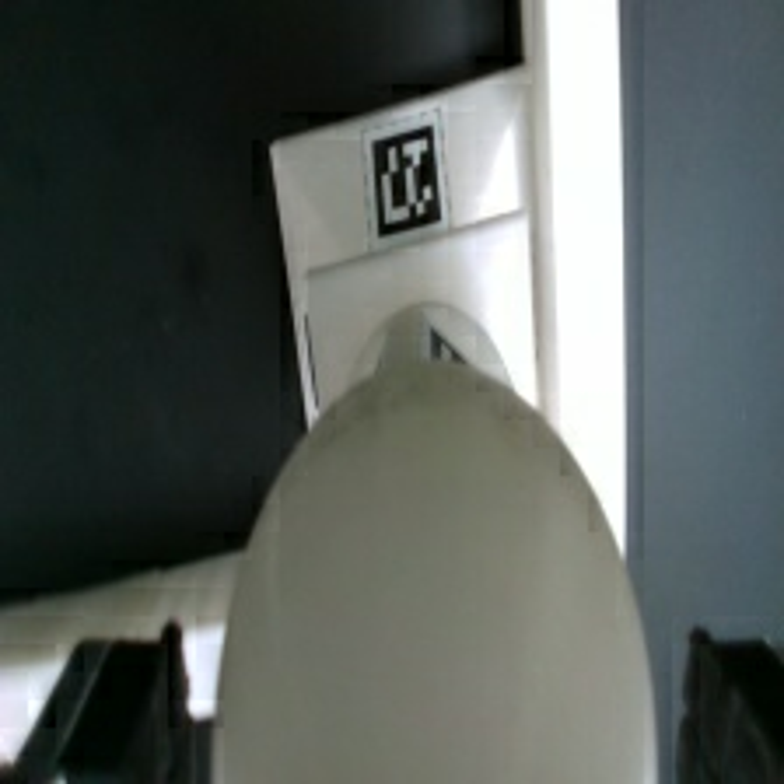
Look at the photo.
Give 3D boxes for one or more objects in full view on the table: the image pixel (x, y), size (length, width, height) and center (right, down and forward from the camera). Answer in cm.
- white box: [404, 204], [8.2, 5.0, 6.3], [0.6, -2.2, 16.6] cm

